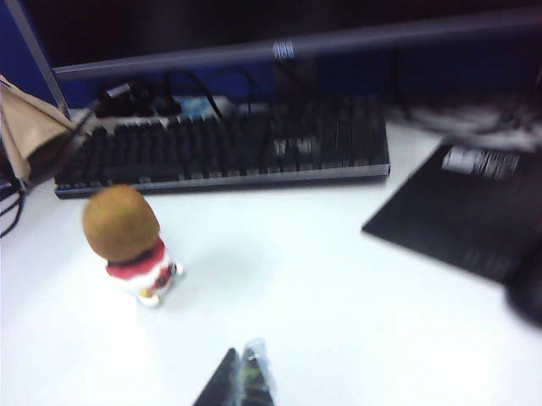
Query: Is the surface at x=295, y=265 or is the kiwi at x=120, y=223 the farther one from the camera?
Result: The surface at x=295, y=265
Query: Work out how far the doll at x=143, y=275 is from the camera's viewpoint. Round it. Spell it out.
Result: Thirty-three centimetres
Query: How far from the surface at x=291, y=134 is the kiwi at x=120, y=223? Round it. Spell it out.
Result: Twenty-six centimetres
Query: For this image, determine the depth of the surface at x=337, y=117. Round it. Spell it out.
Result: Forty-nine centimetres
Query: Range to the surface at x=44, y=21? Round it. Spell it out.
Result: Forty-eight centimetres
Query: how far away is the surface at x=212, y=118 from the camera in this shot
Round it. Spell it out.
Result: Fifty-five centimetres
